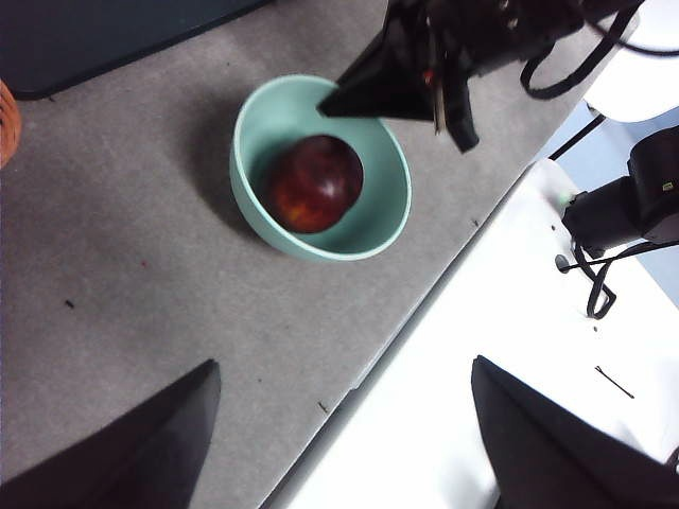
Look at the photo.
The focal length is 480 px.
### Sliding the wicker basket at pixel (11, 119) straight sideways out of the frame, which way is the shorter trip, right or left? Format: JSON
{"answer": "left"}

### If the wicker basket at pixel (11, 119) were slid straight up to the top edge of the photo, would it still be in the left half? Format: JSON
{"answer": "yes"}

